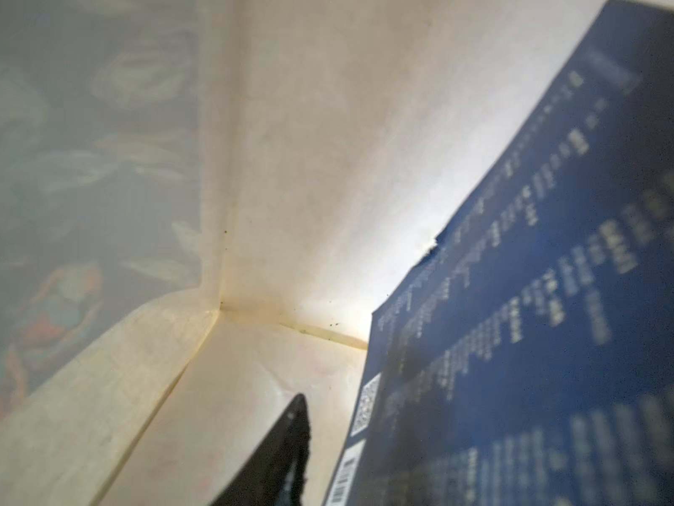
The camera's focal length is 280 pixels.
Operator: Which has more distance from the camera: pixel (x=312, y=415) or pixel (x=283, y=434)? Tell me briefly.
Robot: Probably pixel (x=312, y=415).
Operator: From the camera, how far is pixel (x=286, y=483)? Tell me briefly.
Robot: 7.7 cm from the camera.
Operator: Where along the depth axis is pixel (x=260, y=468), counting from the camera? Answer in a sentence.
Robot: It's about 7.1 cm away.
Operator: How far from the camera would you say pixel (x=295, y=486) is? Tell me briefly.
Robot: Looks like 8.3 cm.
Operator: Estimate the true distance between pixel (x=260, y=468) and pixel (x=312, y=415). Tell me briefly.
Robot: Somewhere around 13.1 cm.
Operator: Measure pixel (x=283, y=434) to pixel (x=295, y=486), straight line. Tell me briefly.
Robot: approx 1.6 cm
